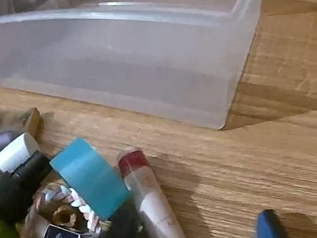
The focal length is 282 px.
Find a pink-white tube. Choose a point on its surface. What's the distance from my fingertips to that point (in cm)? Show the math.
Where the fingertips would meet: pixel (195, 225), depth ≈ 12.9 cm
Pink-white tube: pixel (165, 232), depth ≈ 11.5 cm
Forward = object depth − fingertip depth = 11.5 − 12.9 = -1.4 cm
Right of the fingertips ≈ -1.3 cm
Down from the fingertips ≈ -0.1 cm
Total distance = √(forward² + right² + down²) = √((-1.4)² + (-1.3)² + (-0.1)²) = 1.9 cm
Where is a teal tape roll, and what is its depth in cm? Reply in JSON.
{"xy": [89, 178], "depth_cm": 11.2}
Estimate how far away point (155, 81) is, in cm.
14.7
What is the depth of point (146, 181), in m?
0.130
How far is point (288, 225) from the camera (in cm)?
12.6
